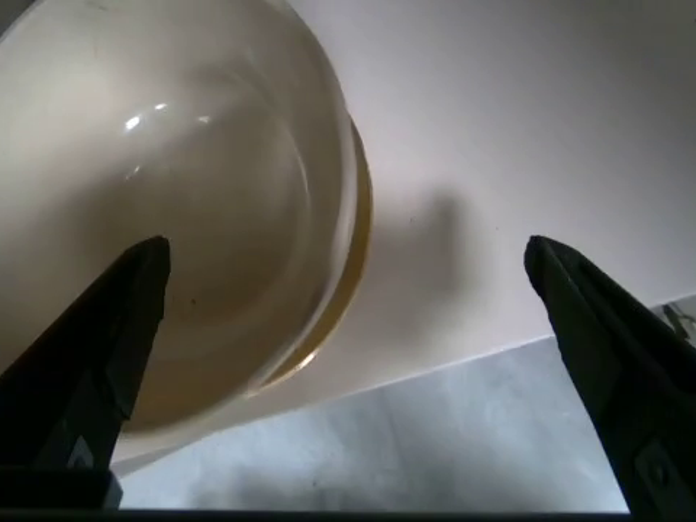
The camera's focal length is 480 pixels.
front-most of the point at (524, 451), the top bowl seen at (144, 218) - The top bowl seen at (144, 218).
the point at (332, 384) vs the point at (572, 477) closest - The point at (332, 384).
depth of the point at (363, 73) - 7.5 inches.
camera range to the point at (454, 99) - 7.3 inches.
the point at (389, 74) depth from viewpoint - 7.5 inches.
